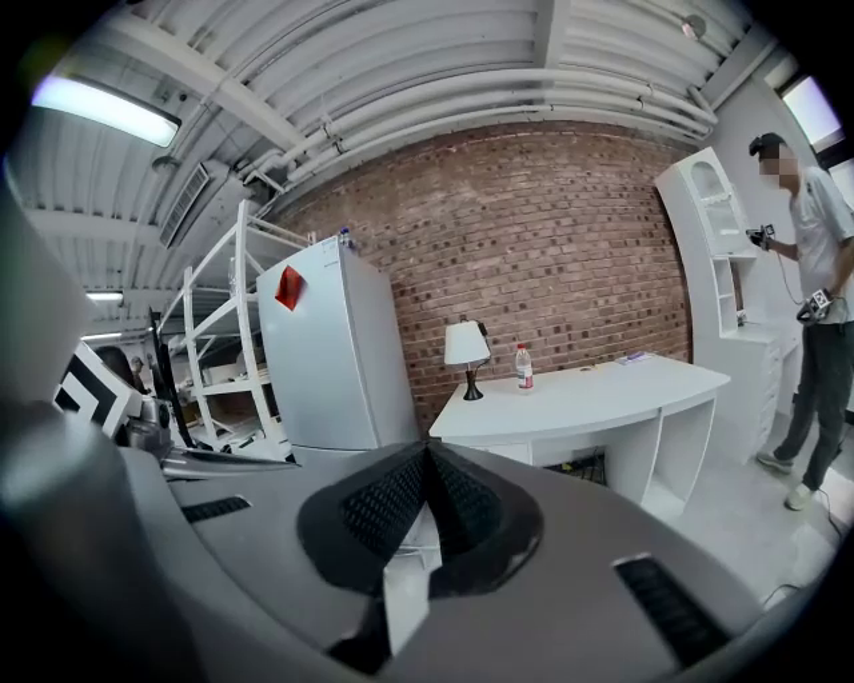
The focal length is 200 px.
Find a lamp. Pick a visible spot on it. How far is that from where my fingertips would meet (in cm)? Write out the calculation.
Where the fingertips would meet: pixel (415, 437), depth: about 10.7 cm
Lamp: pixel (467, 347), depth: about 83.7 cm
Forward = object depth - fingertip depth = 83.7 - 10.7 = 73.0 cm
Right of the fingertips: about 17.3 cm
Down from the fingertips: about -3.0 cm
Total distance = sqrt(forward^2 + right^2 + down^2) = sqrt(73.0^2 + 17.3^2 + (-3.0)^2) = 75.1 cm
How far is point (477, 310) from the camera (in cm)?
116.7
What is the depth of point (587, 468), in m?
0.898
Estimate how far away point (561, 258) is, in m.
1.031
